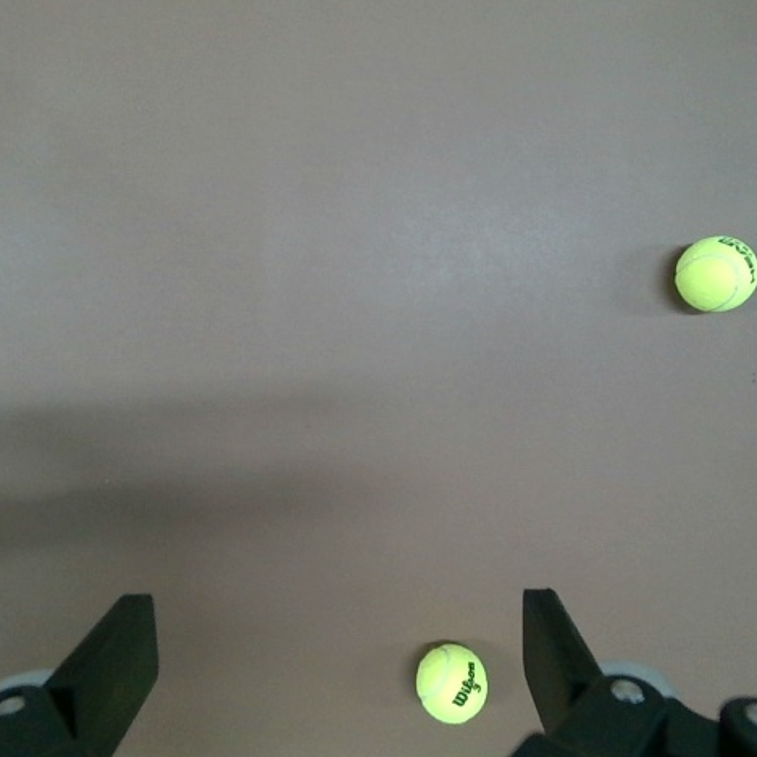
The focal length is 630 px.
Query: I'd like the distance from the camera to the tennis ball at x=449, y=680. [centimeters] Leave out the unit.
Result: 57.5
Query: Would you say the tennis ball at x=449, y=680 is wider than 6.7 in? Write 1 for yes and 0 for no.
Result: 0
